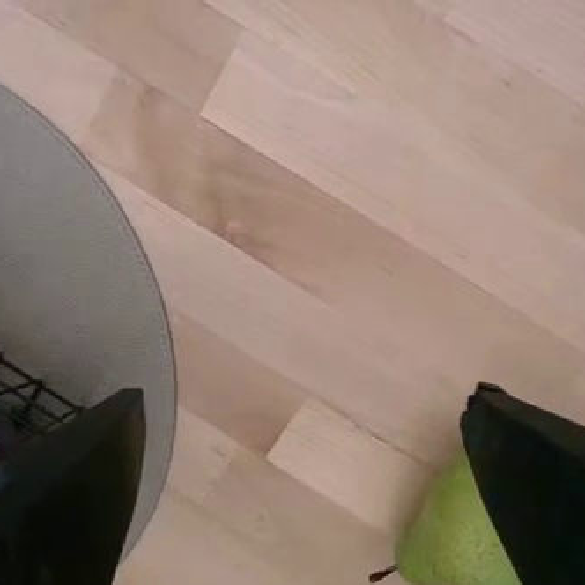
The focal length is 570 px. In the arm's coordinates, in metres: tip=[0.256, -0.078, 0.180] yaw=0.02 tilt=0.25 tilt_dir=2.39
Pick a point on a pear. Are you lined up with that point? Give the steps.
Pear: pixel (453, 557)
Going straight down, the gripper lands at: (352, 282)
Error right in the picture ≈ 0.051 m
Error up in the picture ≈ -0.114 m
Picture right, in the arm's axes = (cos(yaw), sin(yaw)) = (cos(0.02), sin(0.02)) = (1.000, 0.020)
Picture up, in the arm's axes = (-sin(yaw), cos(yaw)) = (-0.020, 1.000)
Move = error right × picture right + error up × picture up = 0.051 × (1.000, 0.020) + (-0.114) × (-0.020, 1.000) = (0.053, -0.113) m
Target = tip + move = (0.256, -0.078) + (0.053, -0.113) = (0.309, -0.191) m
Distance to move = √(0.053² + (-0.113)²) = 0.125 m
Lined up (within 0.02 m)? 0.125 ≥ 0.02, so no
